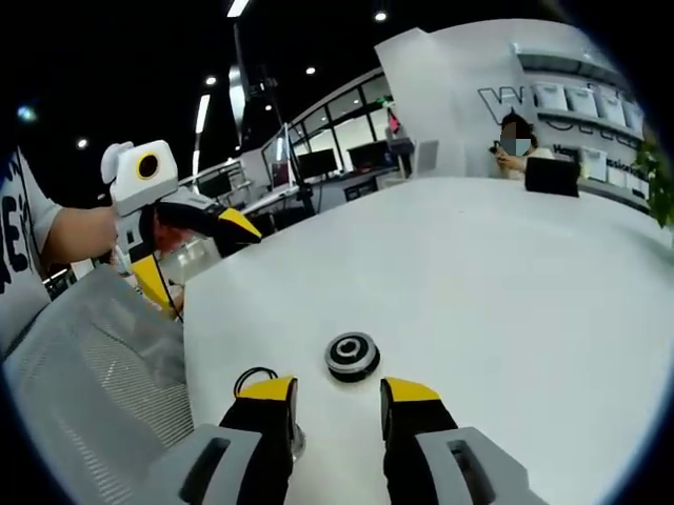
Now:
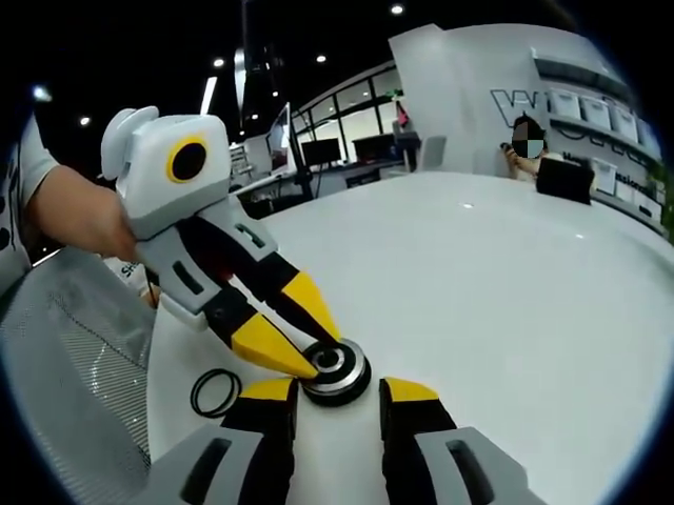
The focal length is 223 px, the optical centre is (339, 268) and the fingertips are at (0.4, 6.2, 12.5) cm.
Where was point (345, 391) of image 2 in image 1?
[359, 371]
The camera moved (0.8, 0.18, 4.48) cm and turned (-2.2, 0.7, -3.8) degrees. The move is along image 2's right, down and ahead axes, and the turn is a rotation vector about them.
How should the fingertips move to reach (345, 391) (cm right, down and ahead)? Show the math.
In image 1: (359, 371)
Lens distortion: too large to triangulate
Depth by eye ≈ 10.9 cm
Right of the camera ≈ 0.3 cm
Down from the camera ≈ 6.8 cm
From the fingertips = (right, down, depth) − fingertips = (0.3, 6.8, 10.9) − (0.4, 6.2, 12.5) = (-0.1, 0.6, -1.6) cm
Is that point where the fingertips would close? yes
